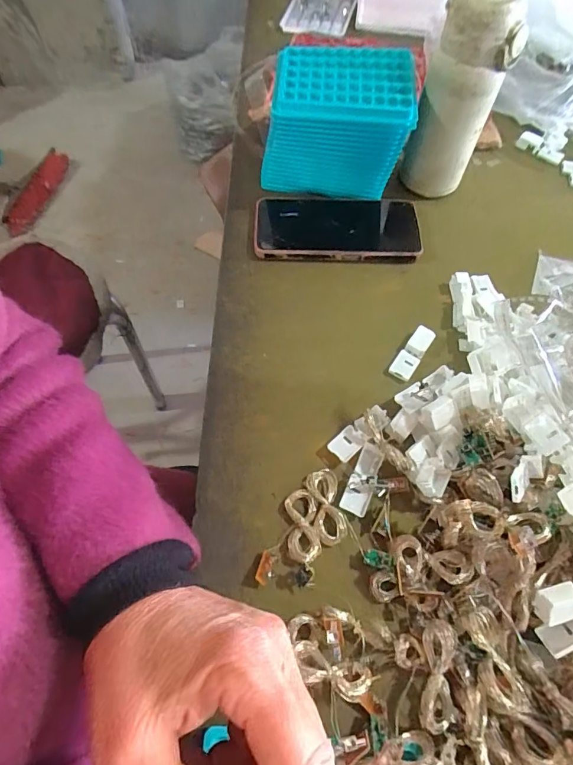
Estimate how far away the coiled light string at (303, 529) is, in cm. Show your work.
Edges: (313, 472), (265, 584)
Actual size across the line of sight: about 8.7 cm
Apparent size = sqrt((313 - 265)^2 + (584 - 472)^2) = 122 px
Focal length: about 450 px
Depth = focal length * actual size / apparent size = 450 * 8.7 / 122 = 32.1 cm
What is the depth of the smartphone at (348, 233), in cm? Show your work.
Edges: (253, 227), (420, 232)
Actual size across the line of sight: about 17.0 cm
Apparent size = sqrt((420 - 253)^2 + (232 - 227)^2) = 167 px
Depth = focal length * actual size / apparent size = 450 * 17.0 / 167 = 45.8 cm
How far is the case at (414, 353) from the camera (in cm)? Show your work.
Edges: (427, 327), (396, 378)
Actual size across the line of sight: about 5.3 cm
Apparent size = sqrt((427 - 396)^2 + (378 - 327)^2) = 60 px
Depth = focal length * actual size / apparent size = 450 * 5.3 / 60 = 39.8 cm
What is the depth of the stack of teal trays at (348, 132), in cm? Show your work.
Edges: (269, 121), (417, 120)
Actual size across the line of sight: about 14.9 cm
Apparent size = sqrt((417 - 269)^2 + (121 - 120)^2) = 148 px
Depth = focal length * actual size / apparent size = 450 * 14.9 / 148 = 45.3 cm
